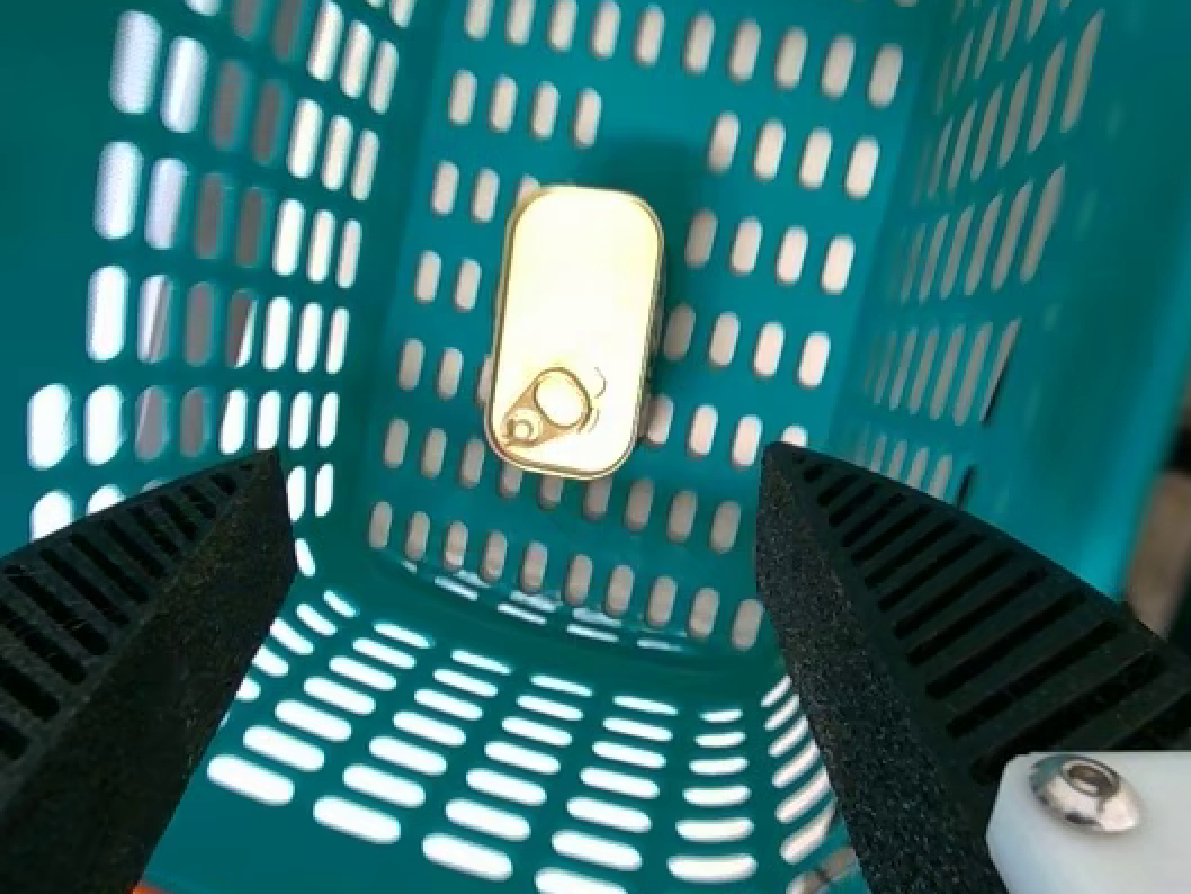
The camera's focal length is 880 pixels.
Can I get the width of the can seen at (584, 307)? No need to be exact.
2 in.

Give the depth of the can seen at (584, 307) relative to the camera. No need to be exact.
12 in.

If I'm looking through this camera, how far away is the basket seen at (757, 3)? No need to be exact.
13 in.

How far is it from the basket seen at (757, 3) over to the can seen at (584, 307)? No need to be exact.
6 in.

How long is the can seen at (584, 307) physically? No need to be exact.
4 in.

